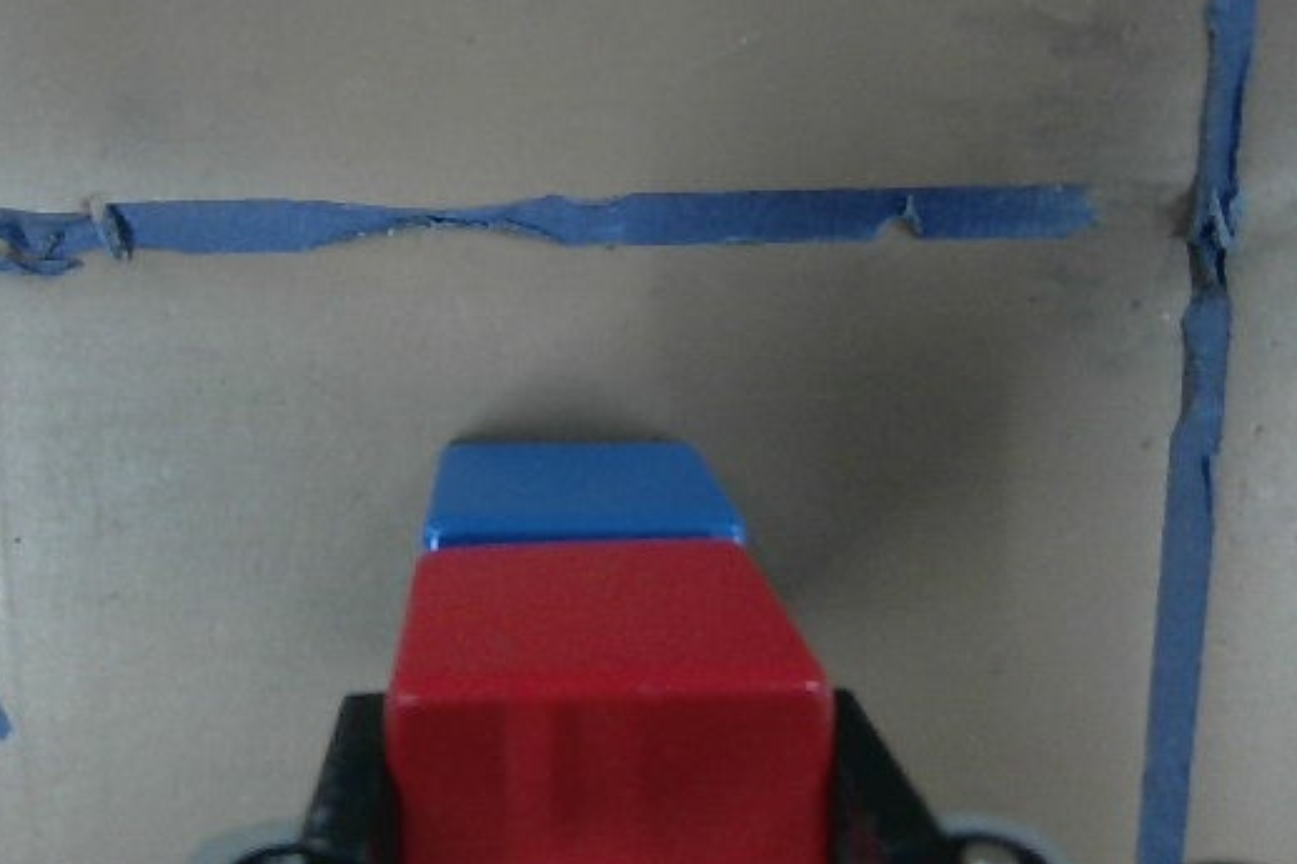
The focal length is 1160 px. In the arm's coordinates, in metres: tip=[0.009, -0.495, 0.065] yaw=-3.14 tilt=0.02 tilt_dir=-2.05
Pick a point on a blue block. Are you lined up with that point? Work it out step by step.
Blue block: at (497, 492)
Spot straight below the gripper: (596, 754)
Offset right in the image: about -0.013 m
Offset up in the image: about 0.028 m
Image right, in the arm's axes = (cos(yaw), sin(yaw)) = (cos(-3.14), sin(-3.14)) = (-1.000, -0.002)
Image up, in the arm's axes = (-sin(yaw), cos(yaw)) = (0.002, -1.000)
Move = offset right * image right + offset up * image up = -0.013 * (-1.000, -0.002) + 0.028 * (0.002, -1.000) = (0.013, -0.028) m
Target = tip + move = (0.009, -0.495) + (0.013, -0.028) = (0.022, -0.523) m
Distance to move = sqrt(0.013^2 + (-0.028)^2) = 0.031 m
Lined up (within 0.02 m)? 0.031 >= 0.02, so no
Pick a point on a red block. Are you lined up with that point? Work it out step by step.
Red block: at (609, 735)
Spot straight below the gripper: (596, 754)
Offset right in the image: about -0.001 m
Offset up in the image: about 0.017 m
Image right, in the arm's axes = (cos(yaw), sin(yaw)) = (cos(-3.14), sin(-3.14)) = (-1.000, -0.002)
Image up, in the arm's axes = (-sin(yaw), cos(yaw)) = (0.002, -1.000)
Move = offset right * image right + offset up * image up = -0.001 * (-1.000, -0.002) + 0.017 * (0.002, -1.000) = (0.001, -0.017) m
Target = tip + move = (0.009, -0.495) + (0.001, -0.017) = (0.010, -0.512) m
Distance to move = sqrt(0.001^2 + (-0.017)^2) = 0.017 m
Lined up (within 0.02 m)? 0.017 < 0.02, so yes
